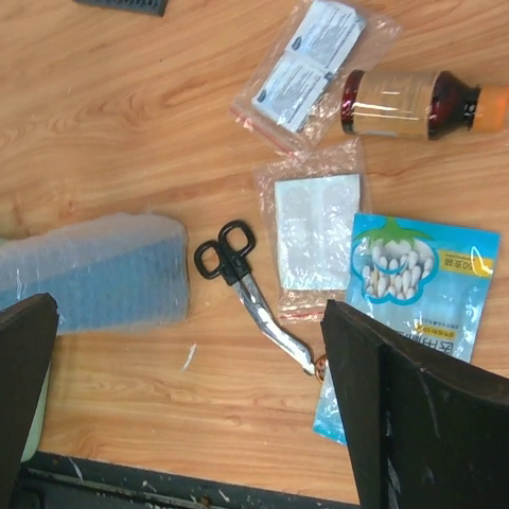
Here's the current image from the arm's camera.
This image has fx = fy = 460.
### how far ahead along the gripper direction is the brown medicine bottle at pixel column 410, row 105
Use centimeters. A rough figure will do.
18 cm

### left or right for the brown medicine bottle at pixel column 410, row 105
Right

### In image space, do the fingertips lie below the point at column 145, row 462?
No

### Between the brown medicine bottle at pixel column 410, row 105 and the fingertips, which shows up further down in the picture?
The fingertips

